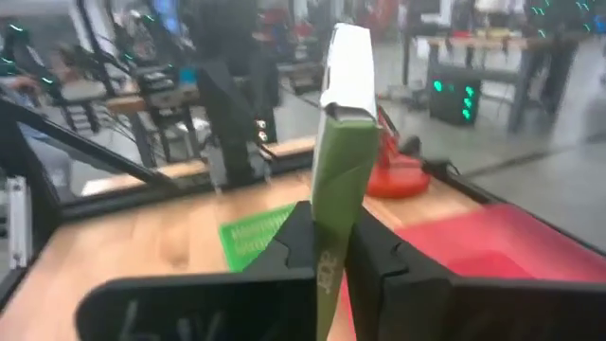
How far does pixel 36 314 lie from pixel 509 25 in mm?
4073

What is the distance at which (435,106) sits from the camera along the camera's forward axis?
3737 mm

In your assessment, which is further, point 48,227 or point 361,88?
point 48,227

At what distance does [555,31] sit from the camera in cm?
303.0

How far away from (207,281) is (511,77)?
3879 mm

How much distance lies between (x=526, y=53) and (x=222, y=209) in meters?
3.562

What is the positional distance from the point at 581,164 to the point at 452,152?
0.960 metres

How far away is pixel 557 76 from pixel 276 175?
3860mm

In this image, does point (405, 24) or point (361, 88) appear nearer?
point (361, 88)

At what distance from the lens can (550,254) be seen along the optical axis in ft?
1.147

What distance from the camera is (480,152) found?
2.809m

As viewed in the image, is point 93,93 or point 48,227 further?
point 93,93

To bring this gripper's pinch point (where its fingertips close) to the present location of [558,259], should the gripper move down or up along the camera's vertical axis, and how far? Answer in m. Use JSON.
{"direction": "down", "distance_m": 0.083}

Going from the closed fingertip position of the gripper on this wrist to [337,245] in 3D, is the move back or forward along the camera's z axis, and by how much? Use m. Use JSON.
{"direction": "back", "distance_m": 0.022}

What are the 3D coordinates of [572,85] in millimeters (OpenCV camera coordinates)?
(3123, -961, 3517)

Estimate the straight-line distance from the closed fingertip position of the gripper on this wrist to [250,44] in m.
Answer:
0.261

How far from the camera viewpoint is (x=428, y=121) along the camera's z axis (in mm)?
3724

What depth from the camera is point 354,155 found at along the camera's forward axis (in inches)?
2.84

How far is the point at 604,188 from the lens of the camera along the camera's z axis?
2134 millimetres

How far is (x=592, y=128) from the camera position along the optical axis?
3.088 meters

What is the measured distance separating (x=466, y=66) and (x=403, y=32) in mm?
915

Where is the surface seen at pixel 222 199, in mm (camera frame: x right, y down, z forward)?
(-162, 61, 614)

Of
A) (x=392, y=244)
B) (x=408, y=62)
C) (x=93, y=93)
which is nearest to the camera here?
(x=392, y=244)

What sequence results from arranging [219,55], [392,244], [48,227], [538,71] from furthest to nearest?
[538,71], [48,227], [219,55], [392,244]

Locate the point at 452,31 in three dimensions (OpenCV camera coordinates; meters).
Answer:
(1.759, -1.614, 3.583)

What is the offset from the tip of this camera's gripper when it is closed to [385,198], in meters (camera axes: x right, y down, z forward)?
(0.142, 0.036, 0.453)

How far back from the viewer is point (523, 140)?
9.798 feet
